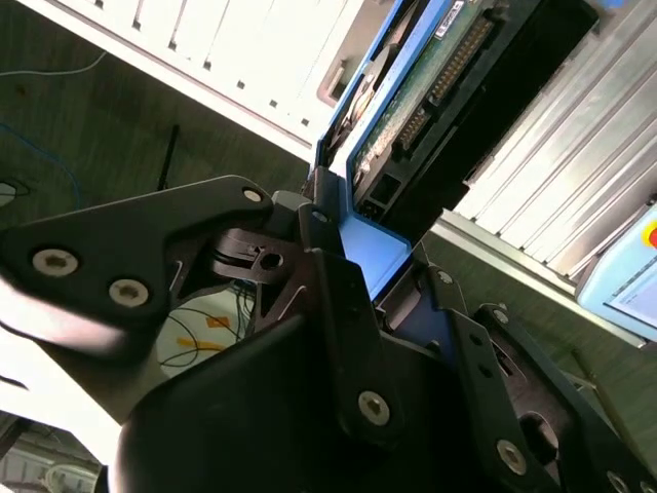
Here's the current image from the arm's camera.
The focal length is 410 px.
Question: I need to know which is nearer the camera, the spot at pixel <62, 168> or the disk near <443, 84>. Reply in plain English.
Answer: Measured from the camera, the closer of the spot at pixel <62, 168> and the disk near <443, 84> is the disk near <443, 84>.

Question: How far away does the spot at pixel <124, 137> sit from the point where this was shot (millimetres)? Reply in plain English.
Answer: Looking through the camera, the spot at pixel <124, 137> is about 1348 mm away.

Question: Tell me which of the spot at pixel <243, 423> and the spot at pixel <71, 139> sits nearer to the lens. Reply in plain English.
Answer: Of the spot at pixel <243, 423> and the spot at pixel <71, 139>, the camera is closer to the spot at pixel <243, 423>.

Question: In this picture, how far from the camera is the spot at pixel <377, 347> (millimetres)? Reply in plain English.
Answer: The depth at the spot at pixel <377, 347> is 79 mm.

